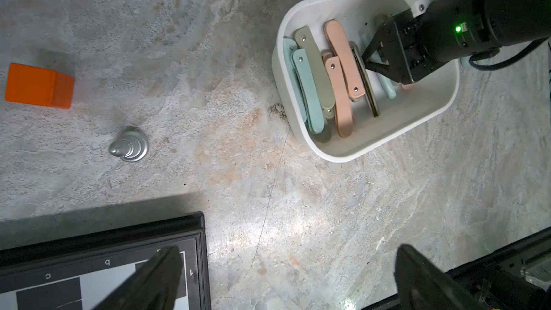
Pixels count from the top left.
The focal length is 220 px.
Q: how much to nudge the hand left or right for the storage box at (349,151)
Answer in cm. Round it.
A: 7 cm to the right, roughly.
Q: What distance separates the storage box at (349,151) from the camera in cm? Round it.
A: I'd say 25 cm.
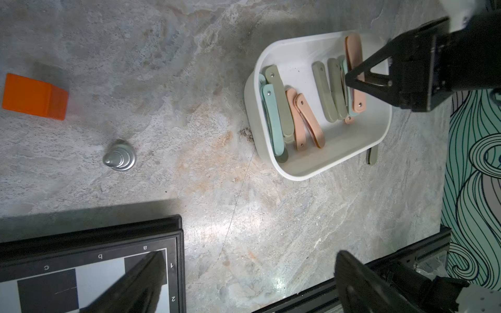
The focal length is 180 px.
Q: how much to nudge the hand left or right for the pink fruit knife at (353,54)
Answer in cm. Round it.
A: 15 cm to the right, roughly.
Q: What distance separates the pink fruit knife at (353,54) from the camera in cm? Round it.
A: I'd say 25 cm.
